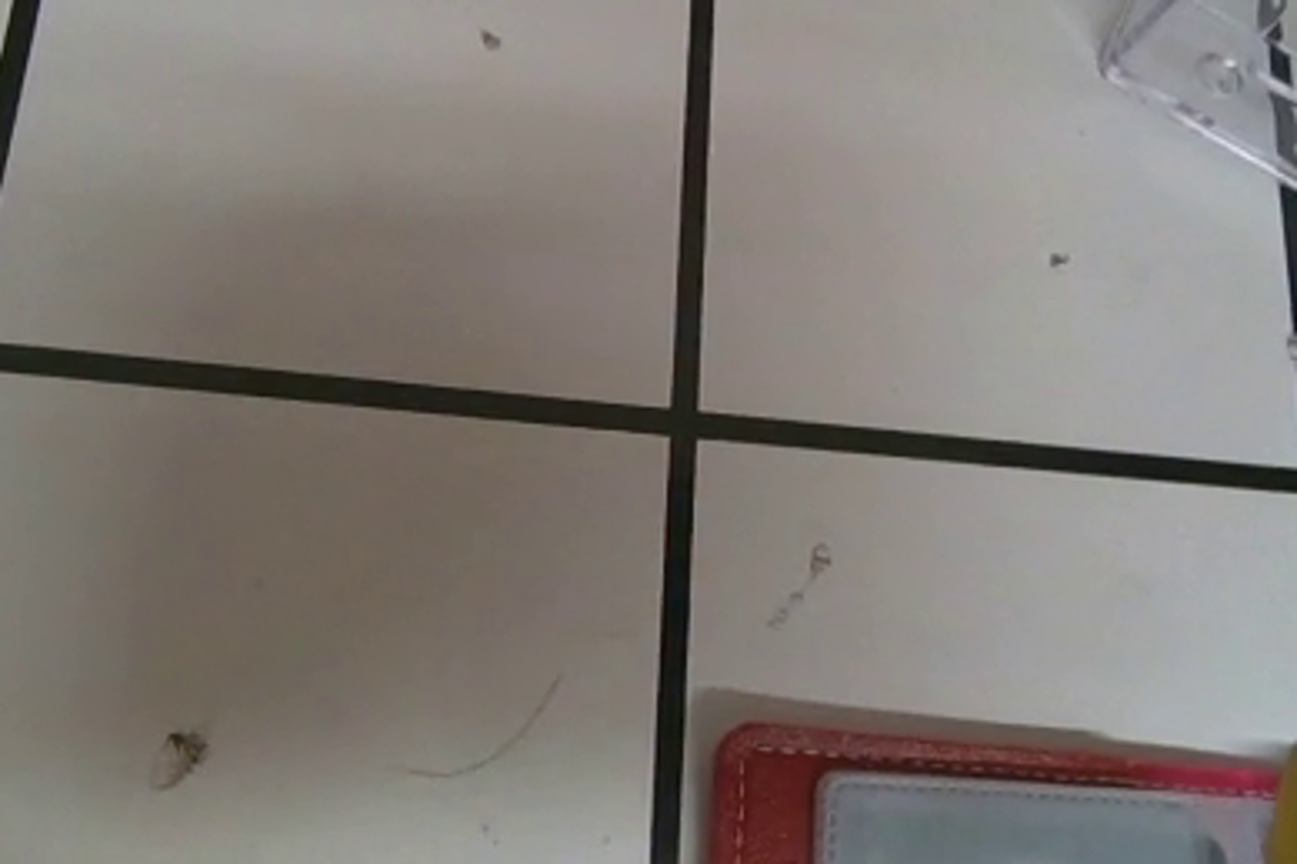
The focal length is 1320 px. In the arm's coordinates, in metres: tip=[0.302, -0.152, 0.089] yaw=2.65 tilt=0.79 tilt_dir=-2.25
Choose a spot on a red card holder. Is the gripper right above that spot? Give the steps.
Red card holder: at (768, 765)
Going straight down, the gripper lands at: (498, 770)
Error right in the picture ~ 0.036 m
Error up in the picture ~ 0.000 m
Picture right, in the arm's axes = (cos(yaw), sin(yaw)) = (cos(2.65), sin(2.65)) = (-0.882, 0.472)
Picture up, in the arm's axes = (-sin(yaw), cos(yaw)) = (-0.472, -0.882)
Move = error right * picture right + error up * picture up = 0.036 * (-0.882, 0.472) + 0.000 * (-0.472, -0.882) = (-0.032, 0.017) m
Target = tip + move = (0.302, -0.152) + (-0.032, 0.017) = (0.270, -0.135) m
Distance to move = sqrt((-0.032)**2 + 0.017**2) = 0.036 m
Lined up (within 0.02 m)? 0.036 >= 0.02, so no
